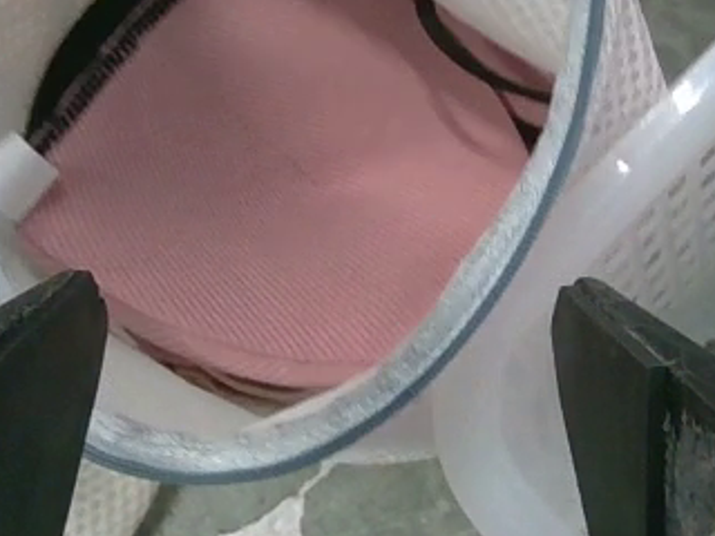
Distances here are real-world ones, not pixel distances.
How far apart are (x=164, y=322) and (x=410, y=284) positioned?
2.36 inches

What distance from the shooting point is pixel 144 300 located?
0.23 metres

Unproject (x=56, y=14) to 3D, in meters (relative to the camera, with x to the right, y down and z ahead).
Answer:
(-0.077, -0.065, 0.243)

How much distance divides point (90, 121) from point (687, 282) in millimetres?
171

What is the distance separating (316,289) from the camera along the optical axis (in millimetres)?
242

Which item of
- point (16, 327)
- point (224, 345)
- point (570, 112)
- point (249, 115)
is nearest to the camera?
point (16, 327)

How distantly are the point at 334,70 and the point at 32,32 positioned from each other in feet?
0.26

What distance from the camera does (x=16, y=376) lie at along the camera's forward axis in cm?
11.7

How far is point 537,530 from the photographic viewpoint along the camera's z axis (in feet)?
0.66

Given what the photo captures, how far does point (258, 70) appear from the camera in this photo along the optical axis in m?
0.26

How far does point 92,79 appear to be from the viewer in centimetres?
24.8

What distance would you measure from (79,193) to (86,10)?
50 mm

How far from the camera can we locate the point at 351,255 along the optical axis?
0.25m

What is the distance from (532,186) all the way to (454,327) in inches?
1.24

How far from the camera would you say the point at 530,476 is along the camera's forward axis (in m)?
0.21

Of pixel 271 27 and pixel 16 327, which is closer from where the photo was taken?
pixel 16 327

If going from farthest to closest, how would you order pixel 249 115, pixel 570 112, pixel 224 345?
pixel 249 115 > pixel 224 345 > pixel 570 112

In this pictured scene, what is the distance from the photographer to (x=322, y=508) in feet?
1.03

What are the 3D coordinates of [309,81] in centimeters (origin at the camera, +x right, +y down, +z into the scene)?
(-1.3, -5.0, 25.7)

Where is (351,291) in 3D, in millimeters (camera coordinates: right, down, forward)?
(-1, 5, 241)

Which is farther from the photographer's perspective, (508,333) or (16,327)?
(508,333)

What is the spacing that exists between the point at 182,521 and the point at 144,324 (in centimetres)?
11.3

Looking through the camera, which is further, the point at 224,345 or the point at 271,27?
the point at 271,27
